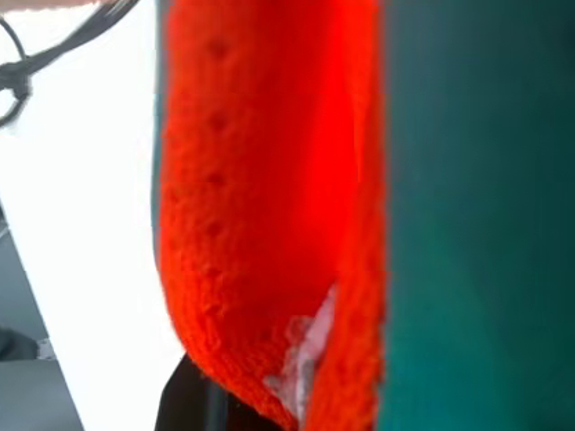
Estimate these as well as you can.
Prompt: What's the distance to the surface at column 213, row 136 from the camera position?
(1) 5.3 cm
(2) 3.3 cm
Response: 1

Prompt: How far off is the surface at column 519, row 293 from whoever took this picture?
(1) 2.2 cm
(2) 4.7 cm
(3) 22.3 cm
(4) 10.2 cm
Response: 2

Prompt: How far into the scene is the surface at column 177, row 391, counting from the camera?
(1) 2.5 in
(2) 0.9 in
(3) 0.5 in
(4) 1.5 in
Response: 1

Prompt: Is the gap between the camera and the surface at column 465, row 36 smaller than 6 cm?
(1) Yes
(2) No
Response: 1

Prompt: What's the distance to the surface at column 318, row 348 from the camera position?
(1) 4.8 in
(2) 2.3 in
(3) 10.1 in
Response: 2

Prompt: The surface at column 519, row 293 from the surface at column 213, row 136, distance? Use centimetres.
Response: 3.1 cm

